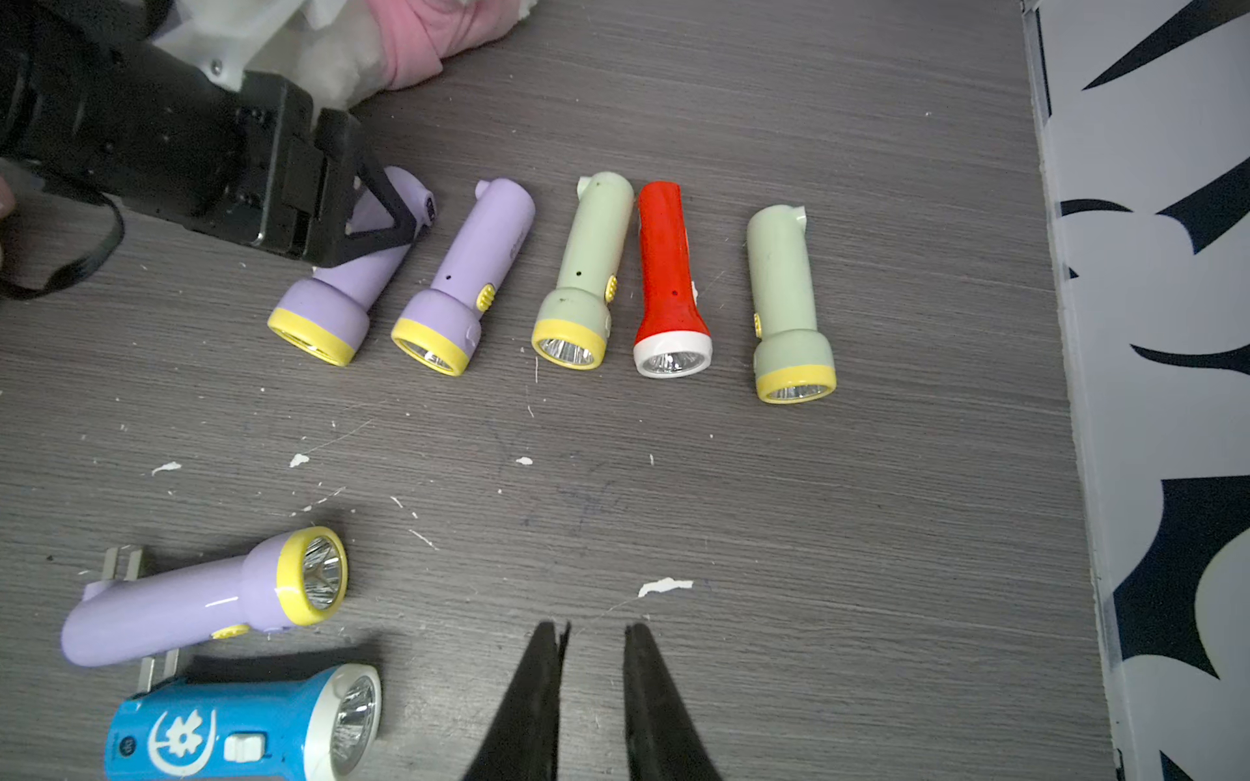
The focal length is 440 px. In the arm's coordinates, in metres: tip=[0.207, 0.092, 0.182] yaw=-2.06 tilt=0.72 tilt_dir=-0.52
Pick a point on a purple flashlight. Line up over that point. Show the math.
Purple flashlight: pixel (436, 332)
Going straight down, the gripper lands at: (597, 563)
Error right in the image ≈ -0.091 m
Error up in the image ≈ 0.117 m
Image right, in the arm's axes = (cos(yaw), sin(yaw)) = (cos(-2.06), sin(-2.06)) = (-0.470, -0.883)
Image up, in the arm's axes = (-sin(yaw), cos(yaw)) = (0.883, -0.470)
Move = error right × image right + error up × image up = -0.091 × (-0.470, -0.883) + 0.117 × (0.883, -0.470) = (0.146, 0.025) m
Target = tip + move = (0.207, 0.092) + (0.146, 0.025) = (0.353, 0.117) m
Length of the move = √(0.146² + 0.025²) = 0.148 m
Lined up already (within 0.02 m)? 0.148 ≥ 0.02, so no
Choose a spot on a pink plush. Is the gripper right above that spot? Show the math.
Pink plush: pixel (431, 30)
Going straight down, the gripper lands at: (597, 563)
Error right in the image ≈ -0.106 m
Error up in the image ≈ 0.296 m
Image right, in the arm's axes = (cos(yaw), sin(yaw)) = (cos(-2.06), sin(-2.06)) = (-0.470, -0.883)
Image up, in the arm's axes = (-sin(yaw), cos(yaw)) = (0.883, -0.470)
Move = error right × image right + error up × image up = -0.106 × (-0.470, -0.883) + 0.296 × (0.883, -0.470) = (0.311, -0.046) m
Target = tip + move = (0.207, 0.092) + (0.311, -0.046) = (0.518, 0.046) m
Length of the move = √(0.311² + (-0.046)²) = 0.314 m
Lined up (within 0.02 m)? 0.314 ≥ 0.02, so no
